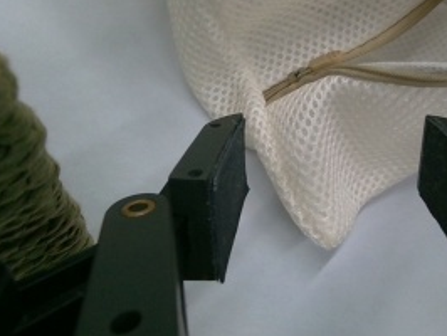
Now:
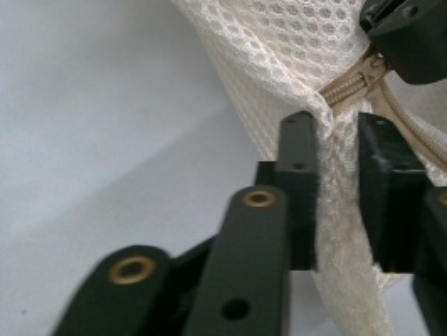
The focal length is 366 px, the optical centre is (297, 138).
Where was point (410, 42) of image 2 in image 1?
moved
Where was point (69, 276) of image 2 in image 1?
hidden
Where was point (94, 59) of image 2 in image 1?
[160, 50]
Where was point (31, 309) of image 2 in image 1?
hidden
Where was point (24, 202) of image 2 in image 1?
[113, 155]
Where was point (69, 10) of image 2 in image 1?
[137, 10]
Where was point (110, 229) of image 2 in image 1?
hidden
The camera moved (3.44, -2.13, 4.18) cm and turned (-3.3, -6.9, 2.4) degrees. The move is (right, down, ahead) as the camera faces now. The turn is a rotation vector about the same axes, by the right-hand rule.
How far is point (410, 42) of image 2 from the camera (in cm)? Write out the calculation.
Same point in image 1: it moved, so can't triangulate
Depth by eye ≈ 8.5 cm
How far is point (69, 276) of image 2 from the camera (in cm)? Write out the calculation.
Same point in image 1: hidden, so can't triangulate
Depth by eye ≈ 11.9 cm
